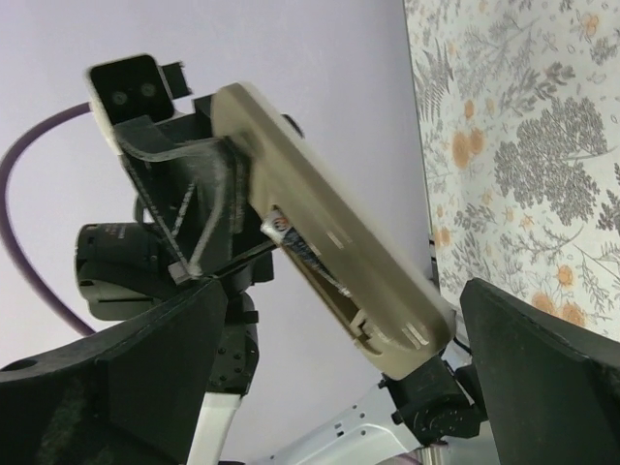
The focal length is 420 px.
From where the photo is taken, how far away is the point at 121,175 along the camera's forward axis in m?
0.677

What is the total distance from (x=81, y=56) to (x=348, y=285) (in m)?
0.674

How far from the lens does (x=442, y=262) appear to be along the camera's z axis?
62.8 cm

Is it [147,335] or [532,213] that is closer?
[147,335]

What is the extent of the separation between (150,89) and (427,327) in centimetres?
23.6

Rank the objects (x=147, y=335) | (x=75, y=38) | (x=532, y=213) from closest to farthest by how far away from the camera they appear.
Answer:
1. (x=147, y=335)
2. (x=532, y=213)
3. (x=75, y=38)

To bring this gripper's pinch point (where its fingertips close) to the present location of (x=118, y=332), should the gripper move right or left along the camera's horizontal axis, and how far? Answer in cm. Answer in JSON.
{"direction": "left", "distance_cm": 5.6}

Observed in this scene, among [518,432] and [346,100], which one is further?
[346,100]

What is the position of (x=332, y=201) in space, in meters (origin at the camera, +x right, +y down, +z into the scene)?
(0.008, -0.011, 0.146)

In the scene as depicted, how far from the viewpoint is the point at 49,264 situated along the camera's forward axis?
67.9 cm

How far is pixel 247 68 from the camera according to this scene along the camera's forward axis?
2.237 ft

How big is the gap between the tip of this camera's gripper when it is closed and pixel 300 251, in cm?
2.1

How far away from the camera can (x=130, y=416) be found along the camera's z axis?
0.288ft

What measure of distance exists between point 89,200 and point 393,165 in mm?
495

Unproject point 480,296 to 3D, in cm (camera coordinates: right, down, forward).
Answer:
(5.3, 2.0, 12.6)

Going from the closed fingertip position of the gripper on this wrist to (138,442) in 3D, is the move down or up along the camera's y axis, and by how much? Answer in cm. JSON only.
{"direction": "down", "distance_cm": 2.4}

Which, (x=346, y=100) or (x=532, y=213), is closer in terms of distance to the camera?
(x=532, y=213)

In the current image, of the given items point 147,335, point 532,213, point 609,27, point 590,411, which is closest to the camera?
point 590,411

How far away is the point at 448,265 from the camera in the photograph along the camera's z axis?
1.997ft

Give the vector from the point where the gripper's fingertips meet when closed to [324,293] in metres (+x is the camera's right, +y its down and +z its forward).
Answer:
(-0.007, 0.003, 0.012)

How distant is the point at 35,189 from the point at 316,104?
1.476ft

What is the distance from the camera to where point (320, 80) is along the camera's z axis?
0.699m

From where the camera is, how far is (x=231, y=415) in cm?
36.5

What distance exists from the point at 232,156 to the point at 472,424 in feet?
1.307

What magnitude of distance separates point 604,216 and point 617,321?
0.083 metres

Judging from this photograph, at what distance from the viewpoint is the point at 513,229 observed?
1.396ft

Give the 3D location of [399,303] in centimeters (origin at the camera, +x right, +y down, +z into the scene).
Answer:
(2.9, 2.3, 13.1)
